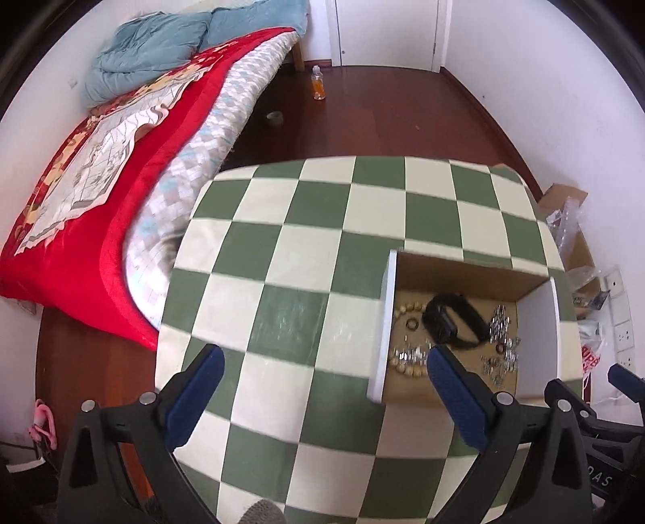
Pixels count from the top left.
- the spot at x=218, y=424 observed depth: 0.214 m.
- camera-to-spot at x=181, y=360 distance: 0.246 m.
- lens-to-spot at x=149, y=221 distance: 0.317 m.
- the spot at x=450, y=404 camera distance: 0.081 m.
- measured depth of the spot at x=466, y=277: 0.212 m.
